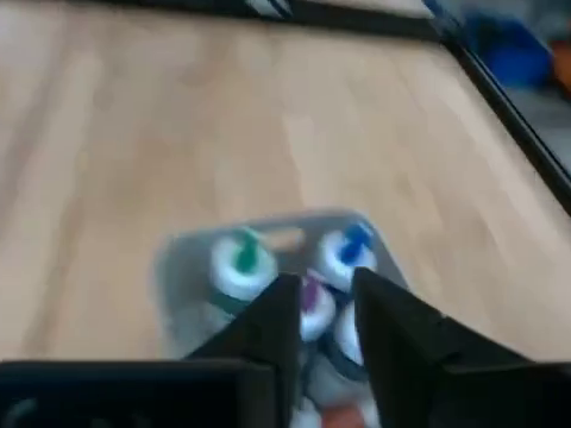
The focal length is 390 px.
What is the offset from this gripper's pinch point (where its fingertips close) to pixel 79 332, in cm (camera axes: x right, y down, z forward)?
(-14.7, 5.9, 14.3)

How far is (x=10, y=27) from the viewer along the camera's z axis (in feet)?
1.463

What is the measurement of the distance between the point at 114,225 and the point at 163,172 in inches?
2.68

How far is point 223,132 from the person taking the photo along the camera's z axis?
1.307 ft

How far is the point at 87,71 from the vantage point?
0.420 meters

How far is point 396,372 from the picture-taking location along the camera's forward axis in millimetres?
74

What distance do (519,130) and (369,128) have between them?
20.6 centimetres

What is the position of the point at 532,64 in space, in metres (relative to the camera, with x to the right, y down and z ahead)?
(1.448, -0.876, 2.231)

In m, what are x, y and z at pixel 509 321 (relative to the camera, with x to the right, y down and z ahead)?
(0.187, 0.090, 0.318)

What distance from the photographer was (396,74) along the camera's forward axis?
0.541 metres

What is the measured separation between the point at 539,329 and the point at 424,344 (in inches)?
12.85

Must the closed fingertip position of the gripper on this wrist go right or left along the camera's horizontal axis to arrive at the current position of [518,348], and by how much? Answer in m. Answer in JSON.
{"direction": "right", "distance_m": 0.174}

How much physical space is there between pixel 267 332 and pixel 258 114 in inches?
15.10

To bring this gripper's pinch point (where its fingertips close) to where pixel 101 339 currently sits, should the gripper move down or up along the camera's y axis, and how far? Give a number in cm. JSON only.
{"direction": "down", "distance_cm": 6.3}

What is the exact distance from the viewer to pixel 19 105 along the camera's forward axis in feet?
1.216

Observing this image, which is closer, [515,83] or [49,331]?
[49,331]

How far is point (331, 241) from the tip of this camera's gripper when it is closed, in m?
0.099

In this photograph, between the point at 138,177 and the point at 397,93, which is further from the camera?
the point at 397,93

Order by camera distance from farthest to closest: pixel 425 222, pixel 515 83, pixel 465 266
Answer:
1. pixel 515 83
2. pixel 425 222
3. pixel 465 266

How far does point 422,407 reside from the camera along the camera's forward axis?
6.4 centimetres

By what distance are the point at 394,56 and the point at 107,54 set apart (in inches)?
15.44

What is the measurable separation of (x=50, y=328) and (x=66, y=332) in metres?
0.010

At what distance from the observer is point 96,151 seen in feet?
1.155

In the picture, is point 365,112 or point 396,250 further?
point 365,112

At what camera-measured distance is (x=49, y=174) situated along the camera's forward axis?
12.84 inches

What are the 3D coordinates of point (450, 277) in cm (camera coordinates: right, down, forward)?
(14.4, 5.6, 33.6)

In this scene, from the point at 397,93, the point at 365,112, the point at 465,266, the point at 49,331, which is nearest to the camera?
the point at 49,331
